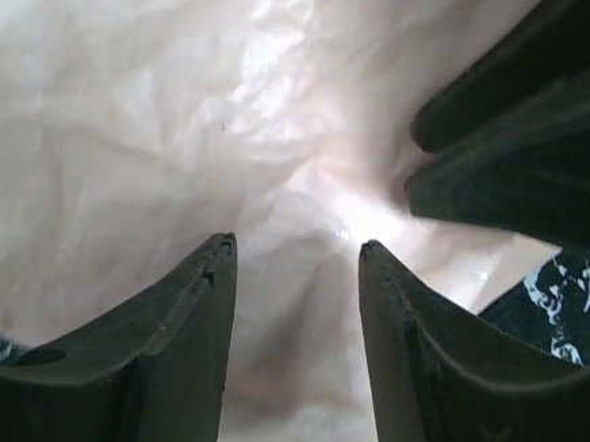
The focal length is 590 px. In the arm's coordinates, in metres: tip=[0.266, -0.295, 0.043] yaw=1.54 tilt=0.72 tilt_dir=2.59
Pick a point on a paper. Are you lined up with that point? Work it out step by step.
Paper: at (96, 54)
Spot straight below the gripper: (282, 240)
Offset right in the picture ~ -0.043 m
Offset up in the picture ~ 0.050 m
Picture right, in the arm's axes = (cos(yaw), sin(yaw)) = (cos(1.54), sin(1.54)) = (0.031, 1.000)
Picture up, in the arm's axes = (-sin(yaw), cos(yaw)) = (-1.000, 0.031)
Move = offset right * picture right + offset up * picture up = -0.043 * (0.031, 1.000) + 0.050 * (-1.000, 0.031) = (-0.051, -0.041) m
New position = tip + move = (0.266, -0.295) + (-0.051, -0.041) = (0.215, -0.336) m
Distance to move = sqrt((-0.051)**2 + (-0.041)**2) = 0.065 m
Lined up (within 0.02 m)? 0.065 >= 0.02, so no
